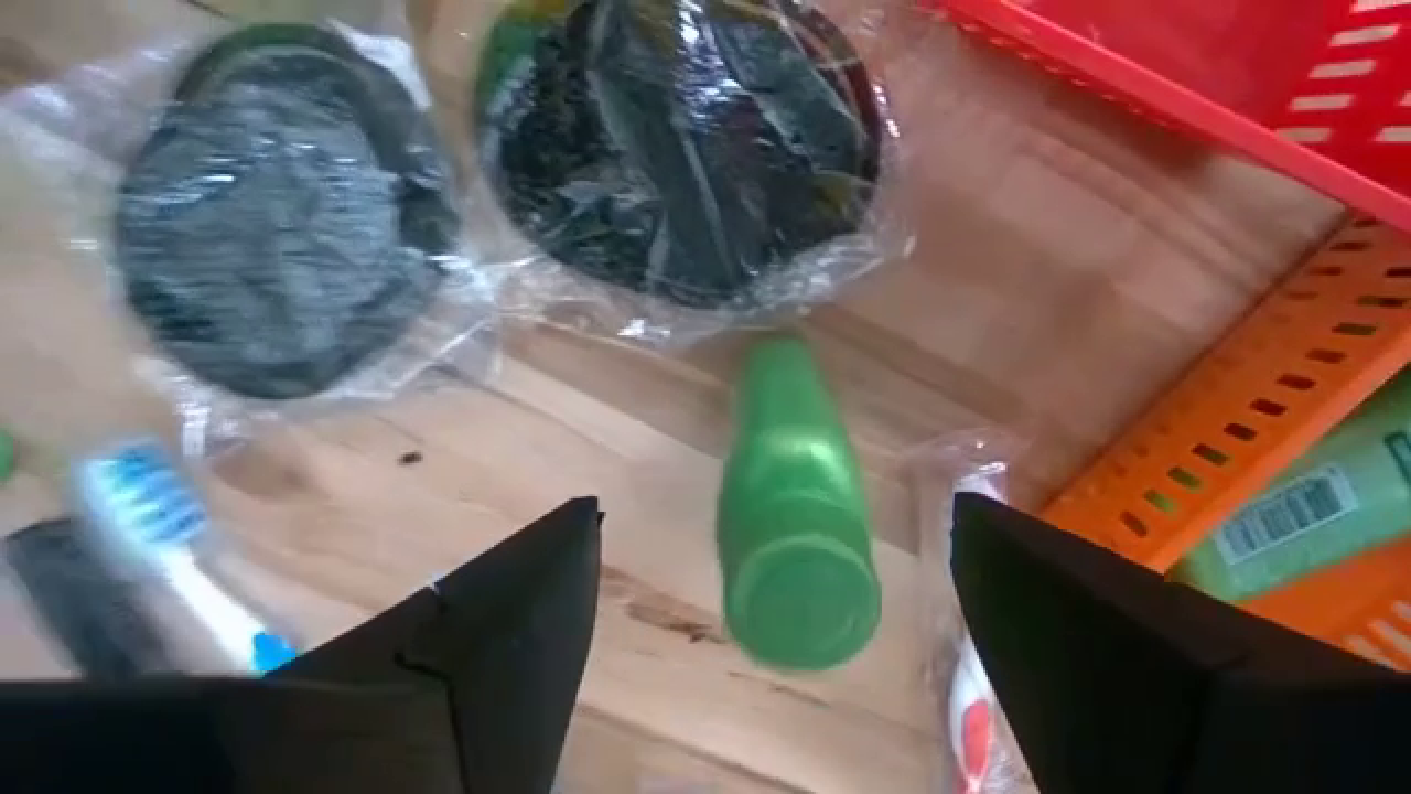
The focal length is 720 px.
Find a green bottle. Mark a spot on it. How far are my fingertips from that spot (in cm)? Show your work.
Where the fingertips would meet: at (788, 521), depth ~ 10.9 cm
Green bottle: at (790, 519), depth ~ 10.1 cm
Ahead = object depth - fingertip depth = 10.1 - 10.9 = -0.8 cm
Right of the fingertips ~ 0.0 cm
Down from the fingertips ~ -0.2 cm
Distance = sqrt(ahead**2 + right**2 + down**2) = sqrt((-0.8)**2 + 0.0**2 + (-0.2)**2) = 0.8 cm
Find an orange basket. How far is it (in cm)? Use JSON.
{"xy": [1306, 356], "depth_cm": 14.9}
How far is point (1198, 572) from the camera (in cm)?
17.7
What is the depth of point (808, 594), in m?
0.099
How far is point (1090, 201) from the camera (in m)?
0.174
